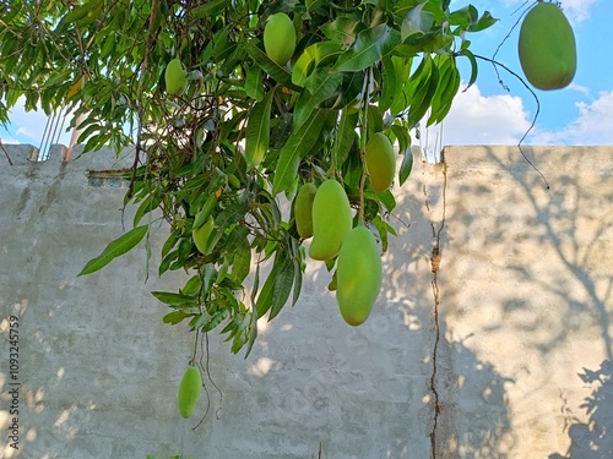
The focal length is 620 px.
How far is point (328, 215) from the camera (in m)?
0.536
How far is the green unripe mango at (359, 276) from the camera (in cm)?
47.0
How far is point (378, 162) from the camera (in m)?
0.620
